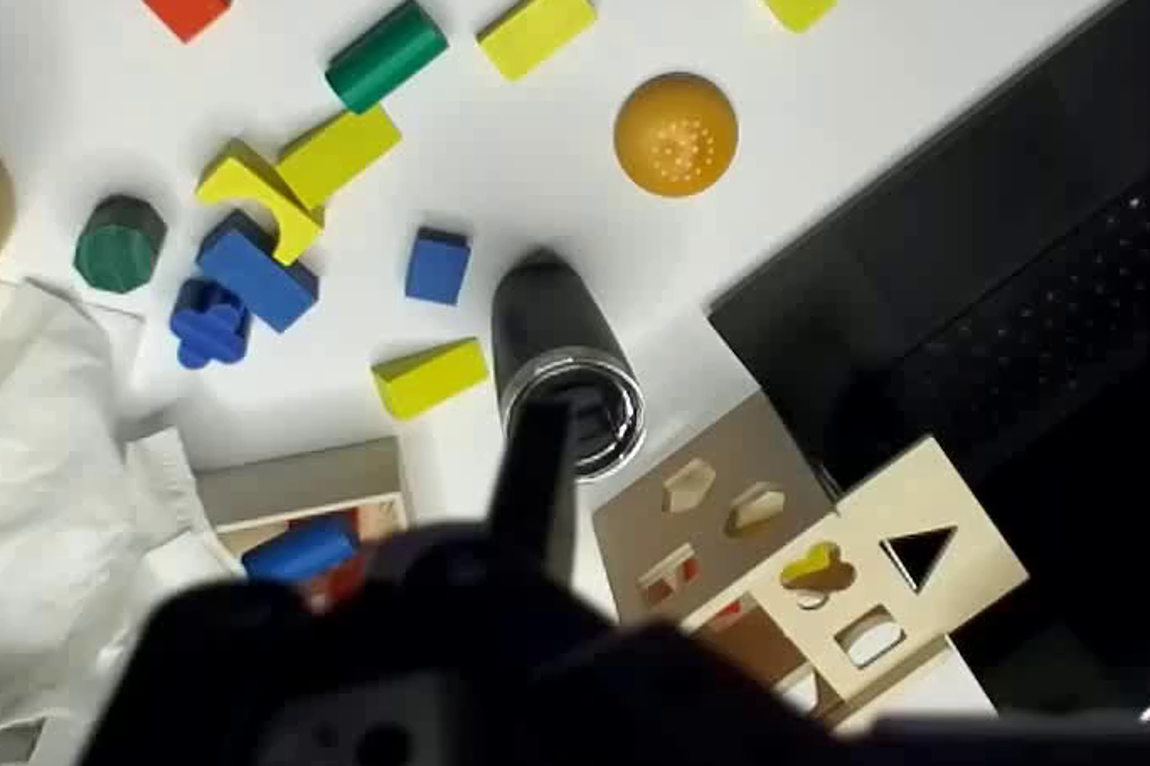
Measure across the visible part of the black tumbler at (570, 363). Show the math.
Real size ≈ 6.6 cm
Opposite edges: (501, 398), (615, 341)
Size in pixels = sqrt((615 - 501)^2 + (398 - 341)^2) = 127 px
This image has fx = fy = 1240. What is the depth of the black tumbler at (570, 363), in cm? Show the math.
Depth = focal length * real size / size in pixels = 1240 * 6.6 / 127 = 64.4 cm
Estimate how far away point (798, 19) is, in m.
0.671
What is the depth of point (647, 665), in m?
0.093
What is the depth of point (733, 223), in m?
0.732
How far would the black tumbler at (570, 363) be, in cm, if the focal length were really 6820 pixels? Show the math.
Depth = focal length * real size / size in pixels = 6820 * 6.6 / 127 = 354.4 cm
